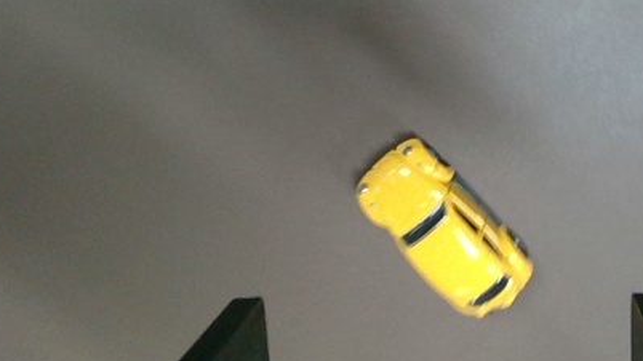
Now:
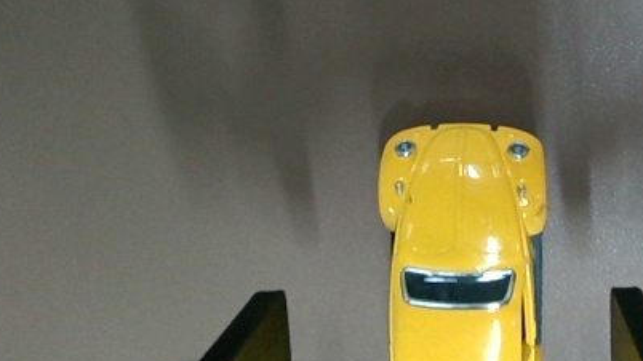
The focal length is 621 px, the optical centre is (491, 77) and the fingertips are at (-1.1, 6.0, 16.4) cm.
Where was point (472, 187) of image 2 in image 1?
[401, 182]
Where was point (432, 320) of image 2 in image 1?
[424, 245]
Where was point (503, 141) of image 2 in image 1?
[400, 150]
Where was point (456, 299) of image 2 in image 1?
[427, 230]
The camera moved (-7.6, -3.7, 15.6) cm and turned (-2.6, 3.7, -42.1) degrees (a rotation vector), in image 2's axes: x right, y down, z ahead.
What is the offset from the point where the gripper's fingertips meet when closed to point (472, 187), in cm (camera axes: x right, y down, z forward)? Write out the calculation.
Match in image 1: (401, 182)
Lens distortion: small
With the camera's turn undone = (401, 182) rotated by (2.6, -3.7, 42.1) degrees = (326, 55)
Disparity in x = 326 - 472 = -146 px
Pixels from centre = 326 - 491 = -165 px
Depth = (focal length · move right - pixels from centre · move ahead) / disparity = (621 · (-7.6) - (-165) · 15.6) / (-146) = (-4719.6 - (-2574)) / (-146) = -2145.6 / (-146) = 14.7 cm
Right of the camera = (x - centre x) · depth / focal length = (472 - 491) · 14.7 / 621 = -0.4 cm
Down from the camera = (y - centre y) · depth / focal length = (187 - 77) · 14.7 / 621 = 2.6 cm
From the fingertips = (right, down, depth) - fingertips = (-0.4, 2.6, 14.7) - (-1.1, 6.0, 16.4) = (0.7, -3.4, -1.7) cm
Between the fingers? no
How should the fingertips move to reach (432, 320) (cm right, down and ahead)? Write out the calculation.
Match in image 1: (424, 245)
Lens distortion: small
With the camera's turn undone = (424, 245) rotated by (2.6, -3.7, 42.1) degrees = (301, 117)
Disparity in y = 117 - 320 = -203 px
Pixels from centre = 117 - 77 = 40 px
Depth = (focal length · move down - pixels from centre · move ahead) / disparity = (621 · (-3.7) - 40 · 15.6) / (-203) = (-2297.7 - 624) / (-203) = -2921.7 / (-203) = 14.4 cm
Right of the camera = (x - centre x) · depth / focal length = (432 - 491) · 14.4 / 621 = -1.4 cm
Down from the camera = (y - centre y) · depth / focal length = (320 - 77) · 14.4 / 621 = 5.6 cm
From the fingertips = (right, down, depth) - fingertips = (-1.4, 5.6, 14.4) - (-1.1, 6.0, 16.4) = (-0.3, -0.4, -2.0) cm
Between the fingers? yes
